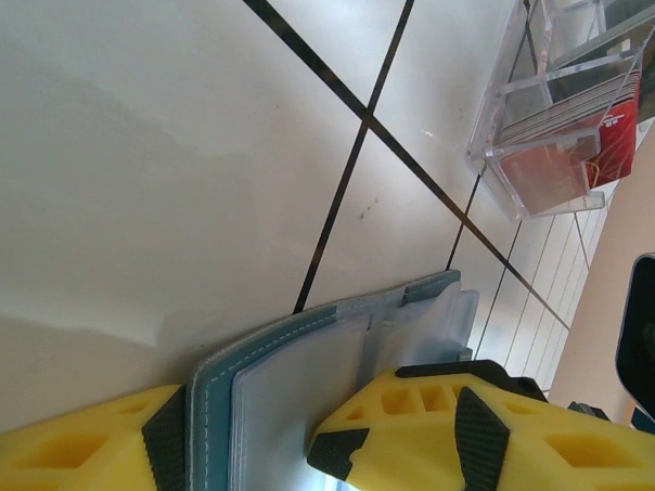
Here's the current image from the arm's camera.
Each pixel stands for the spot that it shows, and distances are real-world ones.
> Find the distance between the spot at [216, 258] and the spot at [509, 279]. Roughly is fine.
26 cm
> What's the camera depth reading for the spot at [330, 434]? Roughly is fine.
13 cm
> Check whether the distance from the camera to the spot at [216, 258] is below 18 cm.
Yes
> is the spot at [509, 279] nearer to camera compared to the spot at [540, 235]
Yes
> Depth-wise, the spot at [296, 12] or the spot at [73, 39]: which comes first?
The spot at [73, 39]
